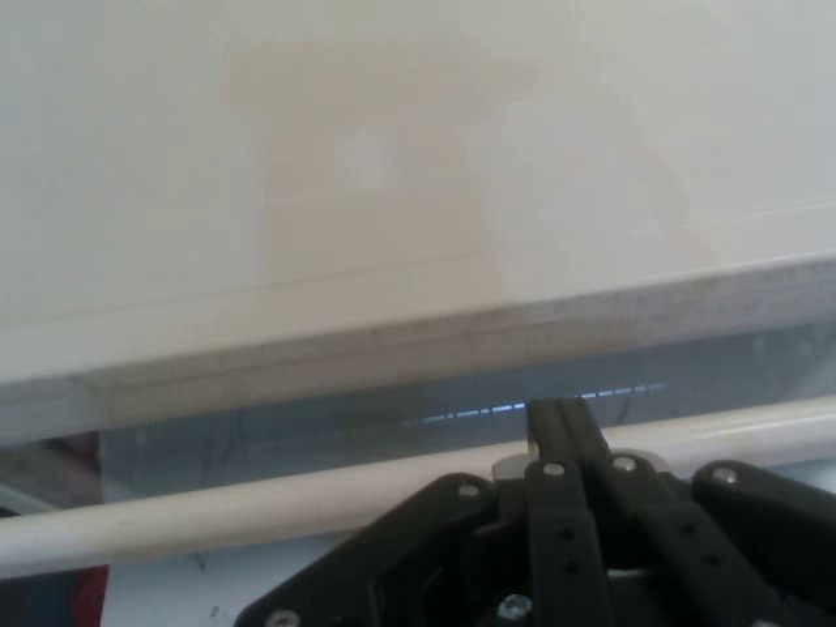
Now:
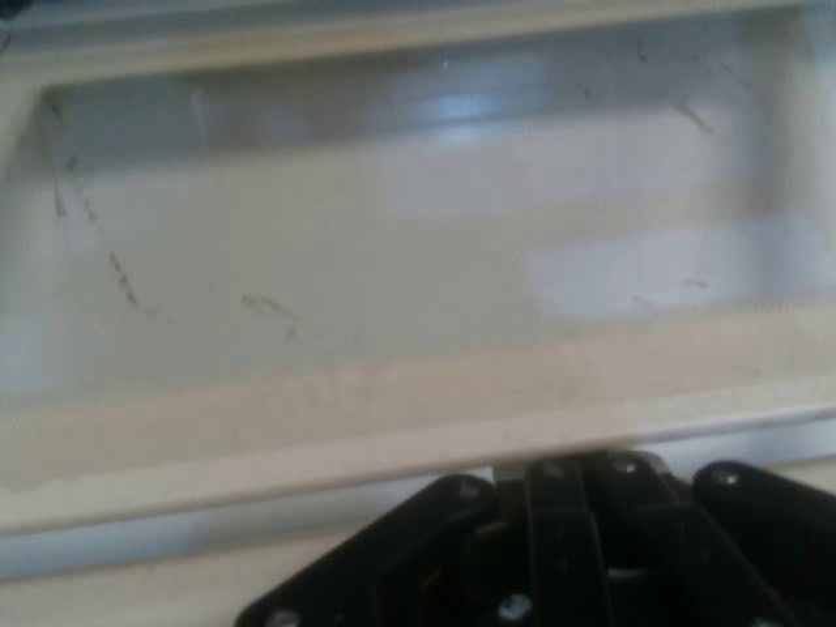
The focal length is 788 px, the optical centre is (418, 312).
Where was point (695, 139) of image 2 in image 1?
hidden
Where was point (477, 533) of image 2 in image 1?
moved
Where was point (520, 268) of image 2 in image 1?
out of view
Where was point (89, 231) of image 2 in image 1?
out of view
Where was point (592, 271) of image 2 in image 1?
out of view
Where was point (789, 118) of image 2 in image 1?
hidden
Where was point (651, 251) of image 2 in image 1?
out of view
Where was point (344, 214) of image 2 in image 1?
out of view
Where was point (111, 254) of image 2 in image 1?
out of view
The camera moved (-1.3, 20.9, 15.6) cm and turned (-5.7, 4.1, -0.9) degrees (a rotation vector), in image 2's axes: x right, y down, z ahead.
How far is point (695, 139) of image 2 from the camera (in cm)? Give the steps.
In image 1: hidden, so can't triangulate
Estimated depth ~ 37.1 cm
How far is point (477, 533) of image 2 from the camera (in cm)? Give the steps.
In image 1: it moved, so can't triangulate
Estimated depth ~ 12.7 cm
